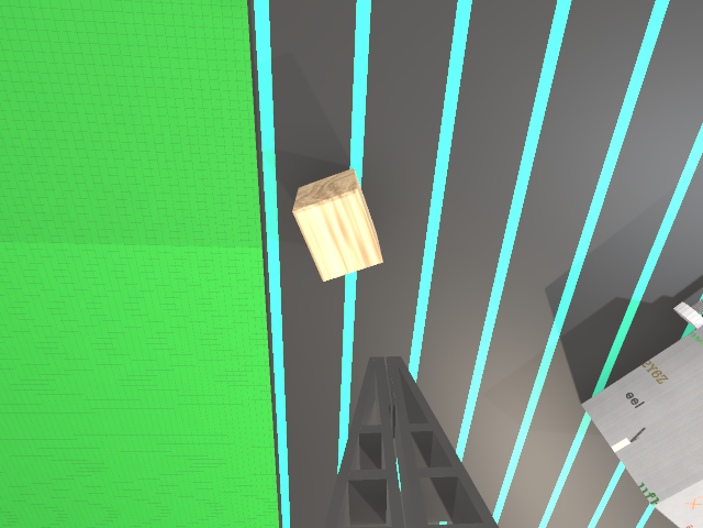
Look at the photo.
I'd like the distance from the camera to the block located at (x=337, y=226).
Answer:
about 21.8 centimeters
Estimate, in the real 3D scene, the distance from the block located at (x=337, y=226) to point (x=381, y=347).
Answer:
about 12.8 centimeters
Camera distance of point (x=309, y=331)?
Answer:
about 30.3 centimeters
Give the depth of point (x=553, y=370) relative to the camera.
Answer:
about 32.9 centimeters
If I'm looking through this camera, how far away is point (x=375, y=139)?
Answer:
about 24.3 centimeters
